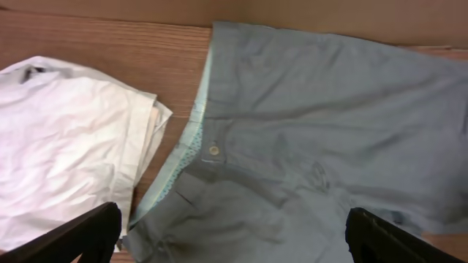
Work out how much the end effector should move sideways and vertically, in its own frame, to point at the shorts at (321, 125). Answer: right: 14.6 cm, down: 9.3 cm
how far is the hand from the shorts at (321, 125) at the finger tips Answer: approximately 34.1 cm
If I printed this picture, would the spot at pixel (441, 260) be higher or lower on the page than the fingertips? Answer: lower
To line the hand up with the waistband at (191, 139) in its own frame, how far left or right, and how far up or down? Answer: left: 7.1 cm, down: 11.1 cm
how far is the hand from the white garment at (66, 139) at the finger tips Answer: approximately 34.8 cm
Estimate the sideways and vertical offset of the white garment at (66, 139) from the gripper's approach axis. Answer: left: 24.5 cm, down: 8.7 cm
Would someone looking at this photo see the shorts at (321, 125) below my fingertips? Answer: no
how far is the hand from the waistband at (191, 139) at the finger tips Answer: approximately 30.7 cm
